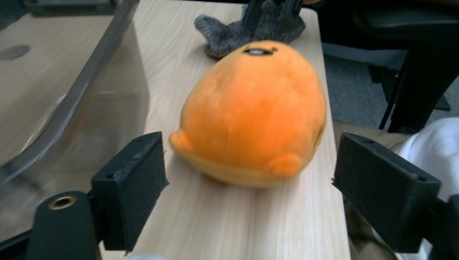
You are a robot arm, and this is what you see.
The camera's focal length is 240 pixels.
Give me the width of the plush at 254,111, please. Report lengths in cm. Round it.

It's about 12 cm across.

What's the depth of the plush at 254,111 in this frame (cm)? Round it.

17 cm, roughly.

